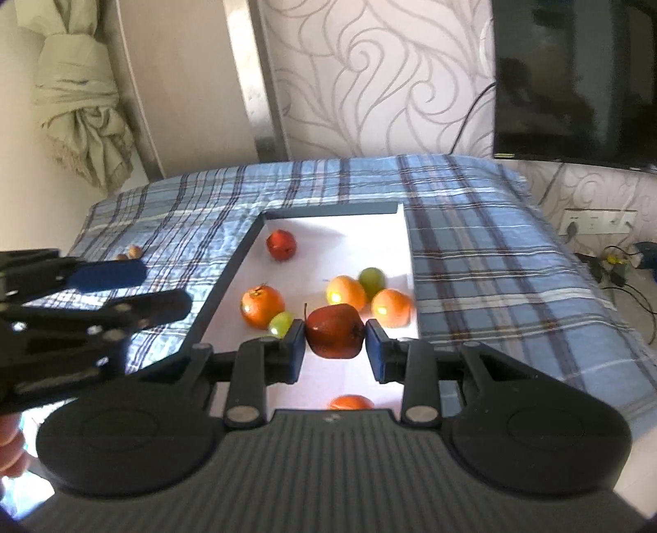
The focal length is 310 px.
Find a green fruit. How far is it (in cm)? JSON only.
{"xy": [373, 280], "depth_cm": 26.4}
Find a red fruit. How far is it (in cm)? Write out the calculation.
Position in the image: (281, 243)
Endpoints: (274, 231), (288, 258)
Apparent size = √((288 - 274)² + (258 - 231)²) = 30 px
Real size ≈ 3.5 cm
Distance from the camera = focal length × real size / apparent size = 310 × 3.5 / 30 = 36.2 cm
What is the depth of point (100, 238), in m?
0.490
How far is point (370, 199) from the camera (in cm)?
43.5
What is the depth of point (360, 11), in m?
0.471
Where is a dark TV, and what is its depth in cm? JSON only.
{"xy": [566, 117], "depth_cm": 45.9}
